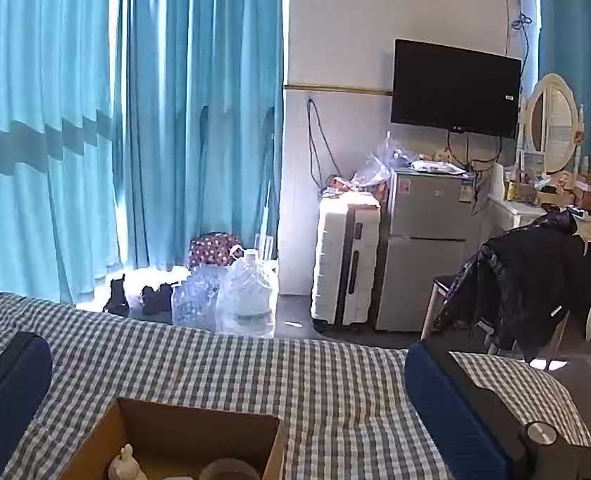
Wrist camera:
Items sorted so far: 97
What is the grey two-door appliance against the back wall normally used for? It is a refrigerator, used for keeping food and drinks cold.
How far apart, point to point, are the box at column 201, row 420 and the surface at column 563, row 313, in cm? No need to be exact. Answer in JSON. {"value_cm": 117}
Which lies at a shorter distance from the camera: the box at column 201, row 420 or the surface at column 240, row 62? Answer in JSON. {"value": "box at column 201, row 420"}
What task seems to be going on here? A gripper seems to be positioned over an open box holding a few items, perhaps to pick something up or put something in.
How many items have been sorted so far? 97 items
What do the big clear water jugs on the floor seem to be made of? Plastic
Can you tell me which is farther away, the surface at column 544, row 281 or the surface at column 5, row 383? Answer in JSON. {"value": "surface at column 544, row 281"}
